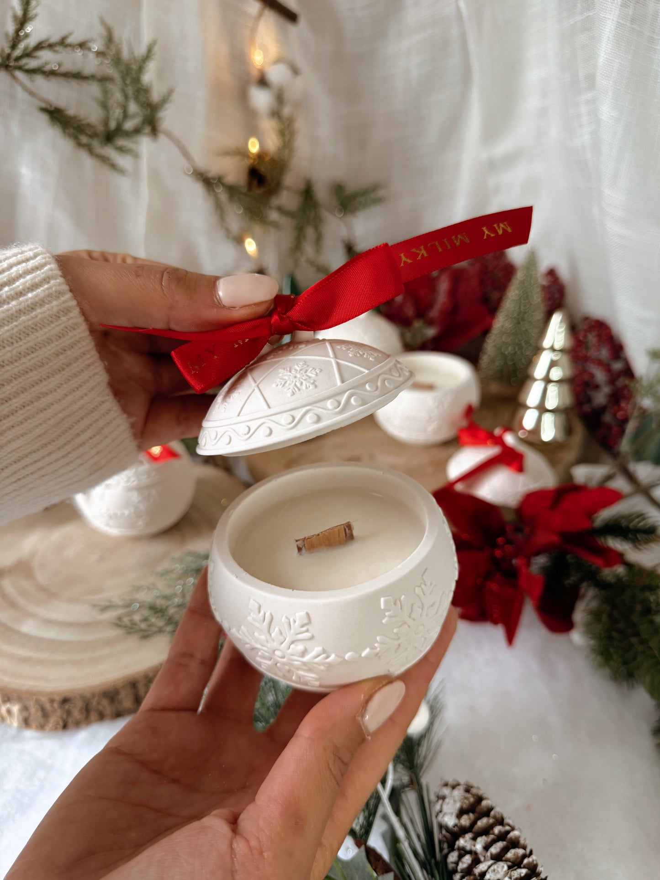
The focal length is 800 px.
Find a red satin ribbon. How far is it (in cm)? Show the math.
Location: (342, 295)
Edge pixels: (177, 365), (529, 214)
Size in pixels = √((529 − 177)² + (365 − 214)²) = 383 px
True size ≈ 13.7 cm
Depth = focal length × true size ÷ size in pixels = 800 × 13.7 ÷ 383 = 28.6 cm
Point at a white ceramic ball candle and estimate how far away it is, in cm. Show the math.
Location: (334, 582)
Edge pixels: (210, 593), (455, 556)
Size in pixels = √((455 − 210)² + (593 − 556)²) = 248 px
True size ≈ 9.1 cm
Depth = focal length × true size ÷ size in pixels = 800 × 9.1 ÷ 248 = 29.4 cm
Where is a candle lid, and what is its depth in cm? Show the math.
Location: (299, 395)
Edge pixels: (199, 435), (398, 361)
Size in pixels = √((398 − 199)² + (435 − 361)²) = 212 px
True size ≈ 7.2 cm
Depth = focal length × true size ÷ size in pixels = 800 × 7.2 ÷ 212 = 27.2 cm
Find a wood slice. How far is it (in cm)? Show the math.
Location: (401, 452)
Edge pixels: (245, 460), (583, 436)
Size in pixels = √((583 − 245)² + (460 − 436)²) = 339 px
True size ≈ 22.7 cm
Depth = focal length × true size ÷ size in pixels = 800 × 22.7 ÷ 339 = 53.6 cm
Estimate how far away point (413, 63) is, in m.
0.514
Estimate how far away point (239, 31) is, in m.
0.483
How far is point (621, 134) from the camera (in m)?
0.402
